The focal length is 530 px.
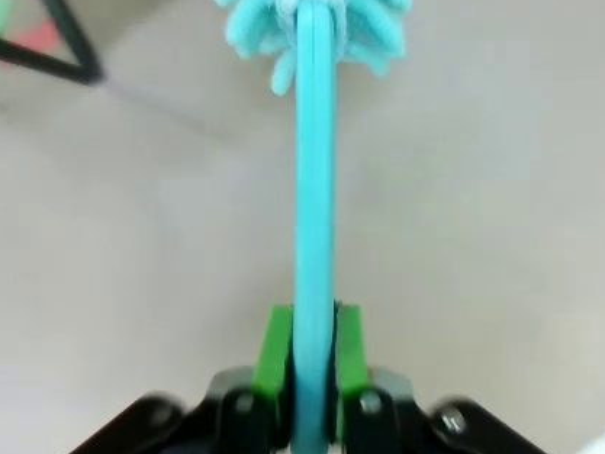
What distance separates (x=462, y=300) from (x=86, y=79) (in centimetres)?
26.6

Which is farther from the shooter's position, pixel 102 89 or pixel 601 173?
pixel 102 89

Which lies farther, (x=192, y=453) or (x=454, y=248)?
(x=454, y=248)

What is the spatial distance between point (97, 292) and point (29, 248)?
59 mm

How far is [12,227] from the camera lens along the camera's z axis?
1.077 ft

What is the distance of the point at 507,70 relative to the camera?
285 mm

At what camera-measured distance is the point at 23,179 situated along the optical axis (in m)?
0.323

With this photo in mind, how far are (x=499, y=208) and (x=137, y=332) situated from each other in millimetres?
238

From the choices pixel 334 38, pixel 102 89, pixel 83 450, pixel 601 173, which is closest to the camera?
pixel 83 450

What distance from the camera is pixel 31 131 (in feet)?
1.046

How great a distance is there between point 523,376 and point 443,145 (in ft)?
0.505

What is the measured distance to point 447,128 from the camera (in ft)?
0.960

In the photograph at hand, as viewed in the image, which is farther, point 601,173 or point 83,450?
point 601,173

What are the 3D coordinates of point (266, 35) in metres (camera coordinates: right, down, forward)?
(-0.011, -0.055, 0.145)

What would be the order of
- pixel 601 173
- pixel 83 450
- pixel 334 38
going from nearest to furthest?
pixel 83 450 → pixel 334 38 → pixel 601 173

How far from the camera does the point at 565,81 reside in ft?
0.924

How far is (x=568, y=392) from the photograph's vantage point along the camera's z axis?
0.995 feet

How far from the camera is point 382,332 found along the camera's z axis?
0.310 meters

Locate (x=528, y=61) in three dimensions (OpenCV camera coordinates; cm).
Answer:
(13.5, -9.7, 28.3)

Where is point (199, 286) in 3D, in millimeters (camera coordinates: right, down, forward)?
(-63, 37, 318)

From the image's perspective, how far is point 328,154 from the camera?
129 millimetres

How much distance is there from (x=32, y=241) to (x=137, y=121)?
0.113 metres

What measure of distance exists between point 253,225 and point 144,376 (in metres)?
0.127
